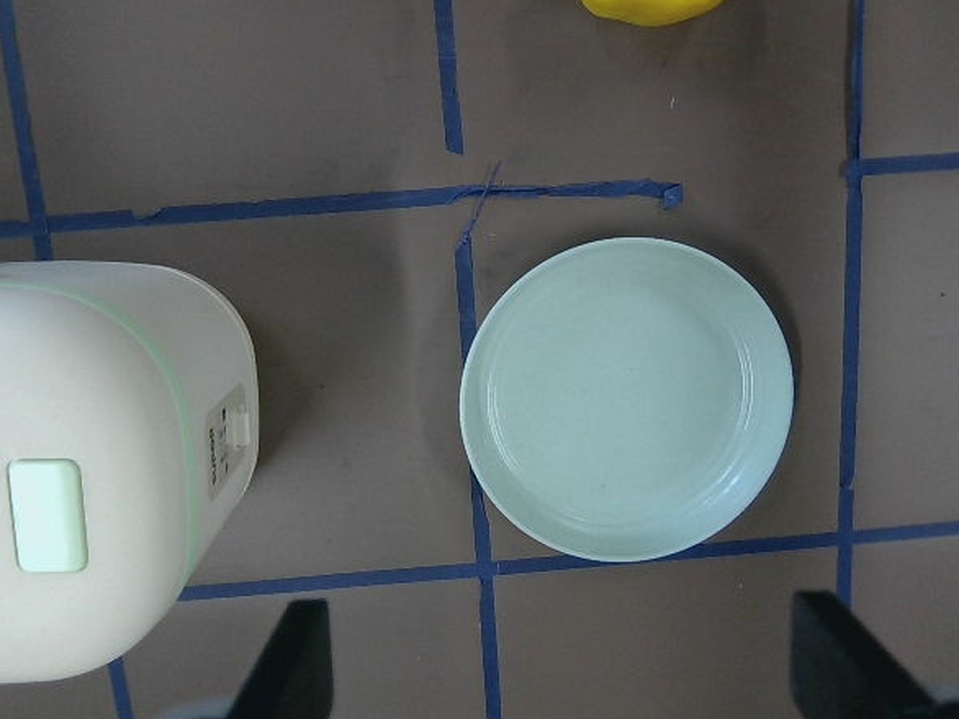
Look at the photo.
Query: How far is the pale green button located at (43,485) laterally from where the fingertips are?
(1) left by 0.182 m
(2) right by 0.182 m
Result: (1)
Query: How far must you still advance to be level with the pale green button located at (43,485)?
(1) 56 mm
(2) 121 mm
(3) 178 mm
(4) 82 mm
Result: (2)
